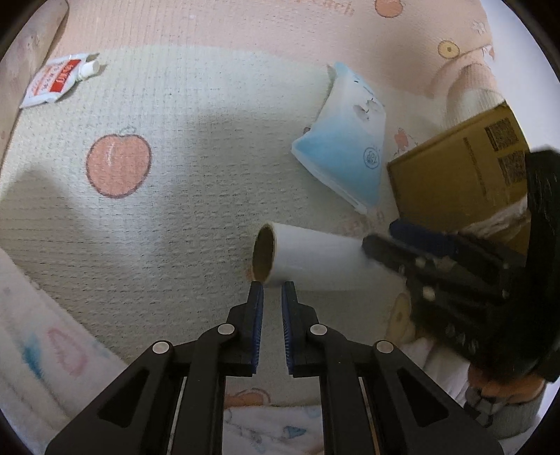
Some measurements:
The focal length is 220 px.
1. Less than 7 centimetres between the lens and the peach-print mat at pixel column 174, row 195? Reply YES or NO.
NO
2. Less than 9 centimetres between the lens and the white paper roll at pixel column 308, row 259? Reply YES or NO.
NO
3. Less than 4 centimetres between the lens and point column 295, row 313? Reply YES or NO.
NO
